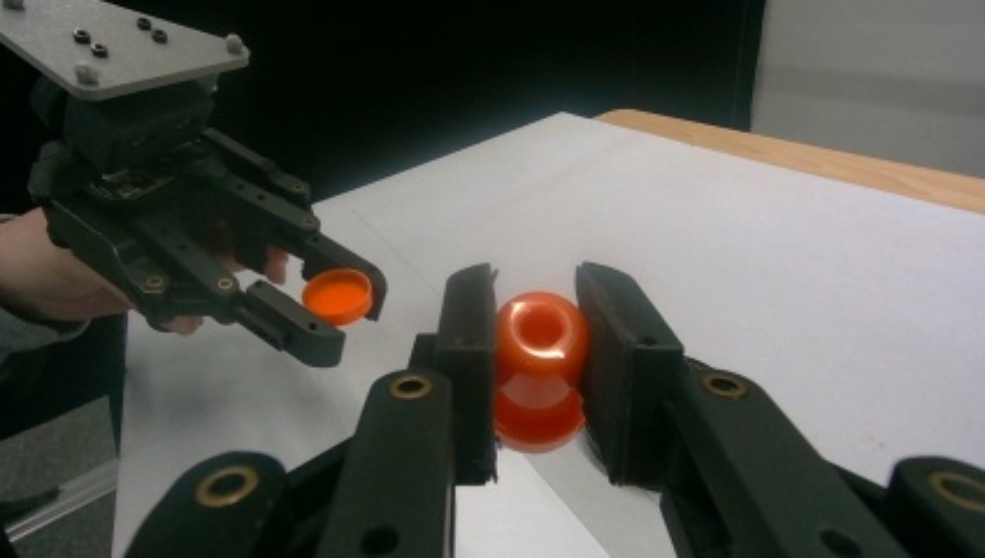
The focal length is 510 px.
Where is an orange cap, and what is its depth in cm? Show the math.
Pixel: (340, 294)
Endpoints: (303, 297), (372, 297)
Span in the image = 372 − 303 = 69 px
Physical span ≈ 2.7 cm
Depth = focal length × physical span / span in the image = 510 × 2.7 / 69 = 20.0 cm
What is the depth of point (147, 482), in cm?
25.0
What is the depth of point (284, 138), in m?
0.742
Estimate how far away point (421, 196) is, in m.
0.485
